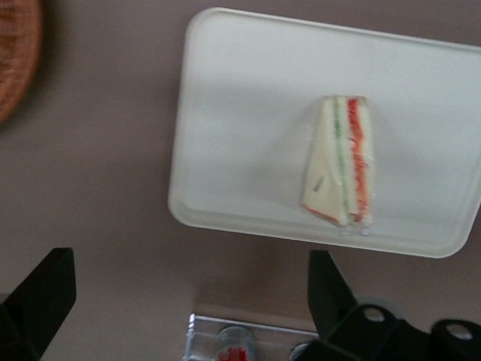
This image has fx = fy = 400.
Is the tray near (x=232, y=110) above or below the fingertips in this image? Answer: Above.
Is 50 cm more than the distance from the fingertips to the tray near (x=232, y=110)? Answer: Yes.
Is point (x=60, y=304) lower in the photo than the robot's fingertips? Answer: Yes.
